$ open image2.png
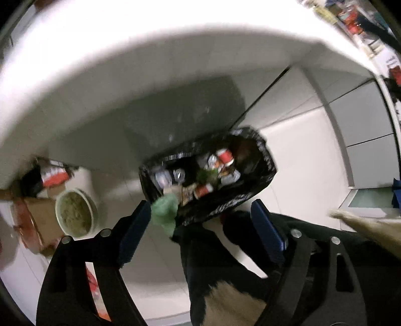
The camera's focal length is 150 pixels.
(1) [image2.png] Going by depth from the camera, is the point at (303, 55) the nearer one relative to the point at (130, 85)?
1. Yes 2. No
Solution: 2
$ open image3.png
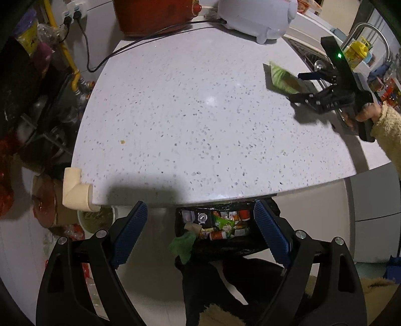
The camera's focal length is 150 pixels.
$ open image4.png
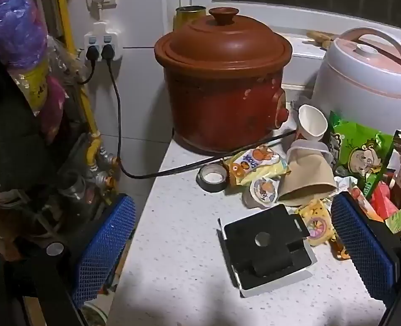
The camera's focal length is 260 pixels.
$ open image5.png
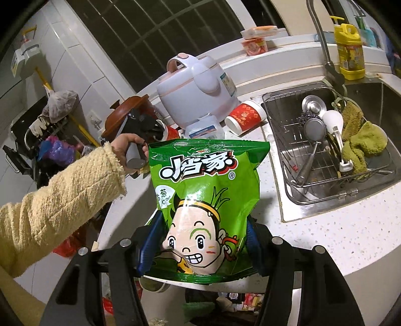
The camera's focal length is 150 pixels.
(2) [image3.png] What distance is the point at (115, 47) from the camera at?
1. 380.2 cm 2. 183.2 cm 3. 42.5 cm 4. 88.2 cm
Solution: 3
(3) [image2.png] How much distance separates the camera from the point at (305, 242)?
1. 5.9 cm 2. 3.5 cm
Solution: 1
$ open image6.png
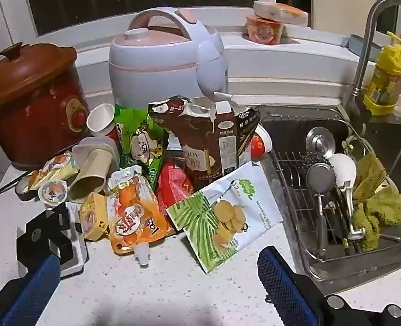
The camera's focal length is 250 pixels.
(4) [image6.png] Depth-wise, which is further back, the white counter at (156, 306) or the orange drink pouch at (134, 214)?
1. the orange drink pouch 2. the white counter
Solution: 1
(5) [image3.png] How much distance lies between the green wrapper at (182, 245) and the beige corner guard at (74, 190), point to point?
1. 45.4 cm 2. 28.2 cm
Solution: 1
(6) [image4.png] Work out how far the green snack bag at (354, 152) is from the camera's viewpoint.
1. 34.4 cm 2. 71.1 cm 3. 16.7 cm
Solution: 1
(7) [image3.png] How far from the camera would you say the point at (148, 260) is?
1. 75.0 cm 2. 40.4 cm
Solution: 1
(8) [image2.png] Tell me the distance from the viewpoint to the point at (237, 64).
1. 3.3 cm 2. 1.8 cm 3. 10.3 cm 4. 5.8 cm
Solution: 3
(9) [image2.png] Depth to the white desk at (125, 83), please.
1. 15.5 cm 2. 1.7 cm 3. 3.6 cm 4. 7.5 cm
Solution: 4
